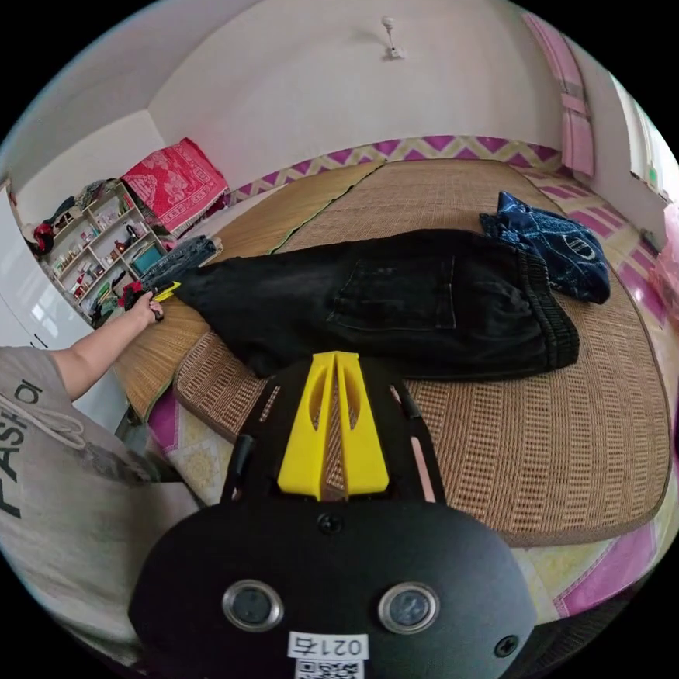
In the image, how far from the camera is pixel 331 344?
0.442 metres

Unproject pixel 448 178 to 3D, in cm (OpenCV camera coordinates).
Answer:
(74.9, -112.5, 117.5)

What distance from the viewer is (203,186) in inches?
105.46

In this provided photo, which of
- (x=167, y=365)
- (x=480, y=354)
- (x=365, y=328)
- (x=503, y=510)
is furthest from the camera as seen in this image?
(x=167, y=365)

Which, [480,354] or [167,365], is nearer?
[480,354]

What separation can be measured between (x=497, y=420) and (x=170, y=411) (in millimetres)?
791

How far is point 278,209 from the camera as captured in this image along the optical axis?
1.523 metres

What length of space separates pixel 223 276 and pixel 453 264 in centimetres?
85.7

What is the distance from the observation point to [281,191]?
221.0 cm

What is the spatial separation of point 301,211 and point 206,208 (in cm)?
286.0

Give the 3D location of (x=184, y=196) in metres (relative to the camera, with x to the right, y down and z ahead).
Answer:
(-2.414, -2.298, 2.517)

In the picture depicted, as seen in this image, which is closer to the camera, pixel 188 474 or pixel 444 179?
pixel 188 474

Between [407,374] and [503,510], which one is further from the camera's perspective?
[407,374]

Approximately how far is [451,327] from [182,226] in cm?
393.8

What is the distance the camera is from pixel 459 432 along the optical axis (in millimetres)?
298

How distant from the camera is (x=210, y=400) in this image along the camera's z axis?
1.529ft

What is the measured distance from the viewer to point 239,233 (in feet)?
4.590

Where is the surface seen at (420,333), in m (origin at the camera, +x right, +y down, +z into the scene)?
(0.147, -0.013, 0.383)

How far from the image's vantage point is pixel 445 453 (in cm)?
28.6

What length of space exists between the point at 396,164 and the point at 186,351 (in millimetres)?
2362

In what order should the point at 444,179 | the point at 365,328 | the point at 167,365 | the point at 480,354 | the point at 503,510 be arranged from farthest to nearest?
1. the point at 444,179
2. the point at 167,365
3. the point at 365,328
4. the point at 480,354
5. the point at 503,510

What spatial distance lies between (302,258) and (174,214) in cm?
340.9

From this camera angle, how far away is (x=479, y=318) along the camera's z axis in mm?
349
